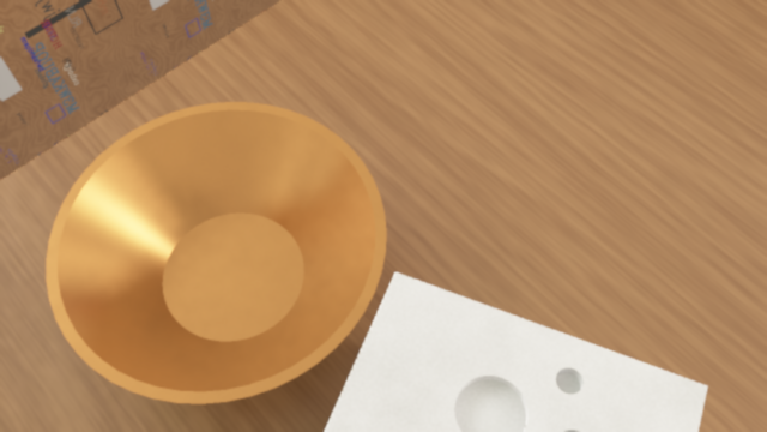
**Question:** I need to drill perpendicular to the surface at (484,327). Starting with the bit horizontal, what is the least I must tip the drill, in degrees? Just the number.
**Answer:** 90

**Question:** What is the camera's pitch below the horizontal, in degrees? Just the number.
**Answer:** 60

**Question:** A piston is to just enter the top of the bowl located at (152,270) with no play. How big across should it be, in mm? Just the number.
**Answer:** 117

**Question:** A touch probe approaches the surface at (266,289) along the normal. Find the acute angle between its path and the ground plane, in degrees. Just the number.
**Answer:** 90

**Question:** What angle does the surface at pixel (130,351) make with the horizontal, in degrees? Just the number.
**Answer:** 48

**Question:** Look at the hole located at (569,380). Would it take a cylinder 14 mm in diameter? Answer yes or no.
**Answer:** no

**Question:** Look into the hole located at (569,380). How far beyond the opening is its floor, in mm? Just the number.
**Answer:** 5

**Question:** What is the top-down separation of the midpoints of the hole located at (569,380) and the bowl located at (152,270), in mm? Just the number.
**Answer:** 133

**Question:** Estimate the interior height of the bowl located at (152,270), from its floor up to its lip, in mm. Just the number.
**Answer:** 32

